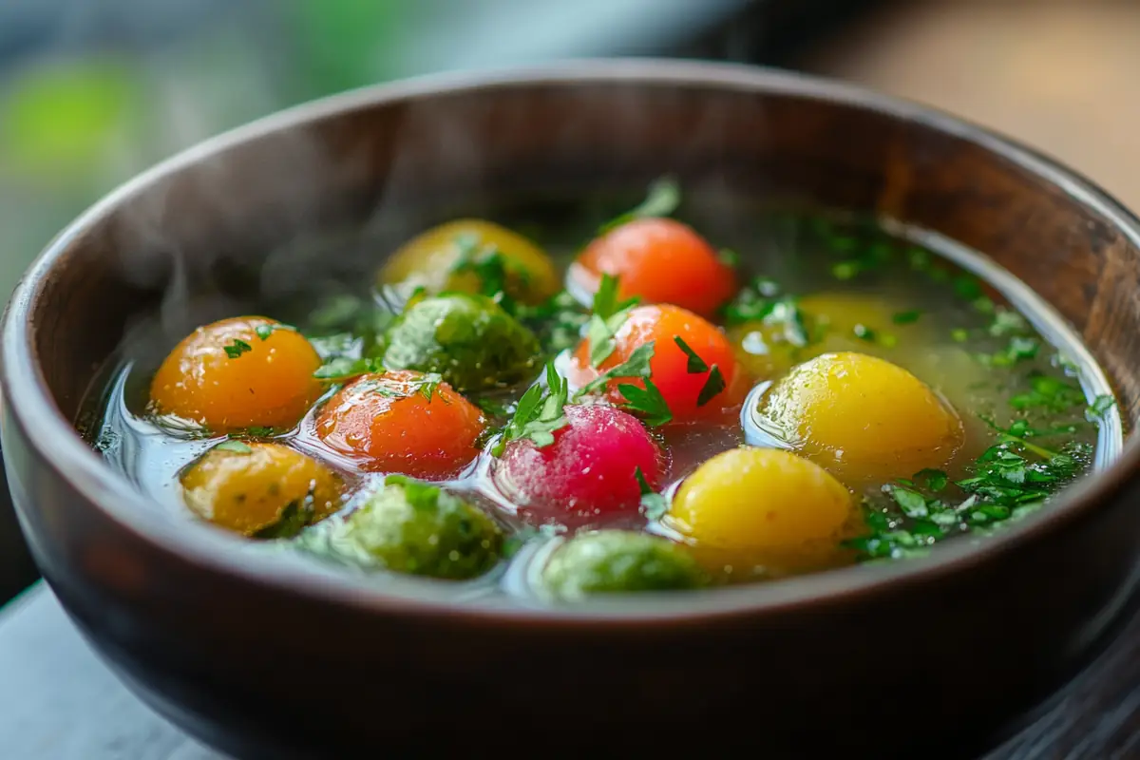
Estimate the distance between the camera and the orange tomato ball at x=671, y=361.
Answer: 27.7 centimetres
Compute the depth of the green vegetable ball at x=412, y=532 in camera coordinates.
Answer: 23.6 centimetres
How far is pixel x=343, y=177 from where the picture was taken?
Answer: 32.1 centimetres
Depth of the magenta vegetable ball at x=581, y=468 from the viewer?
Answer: 25.2 centimetres
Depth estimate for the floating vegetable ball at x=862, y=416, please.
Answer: 26.8 centimetres
